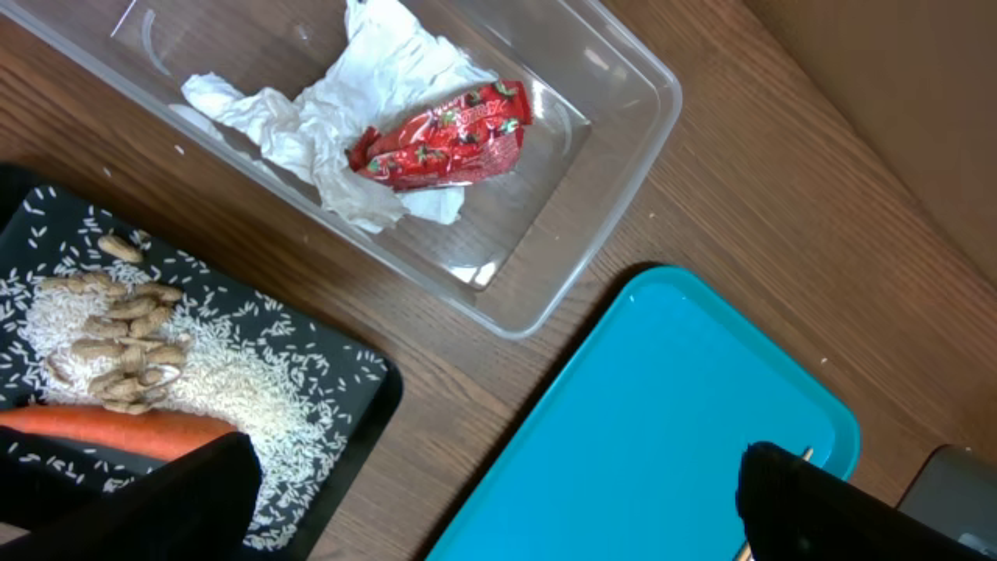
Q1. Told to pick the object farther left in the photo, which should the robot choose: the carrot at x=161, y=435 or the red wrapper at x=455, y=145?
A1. The carrot

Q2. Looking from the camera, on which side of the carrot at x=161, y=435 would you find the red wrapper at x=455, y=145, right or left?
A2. Right

